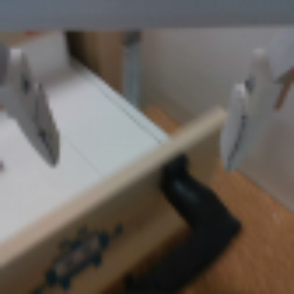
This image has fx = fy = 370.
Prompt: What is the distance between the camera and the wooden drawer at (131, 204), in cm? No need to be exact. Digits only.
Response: 29

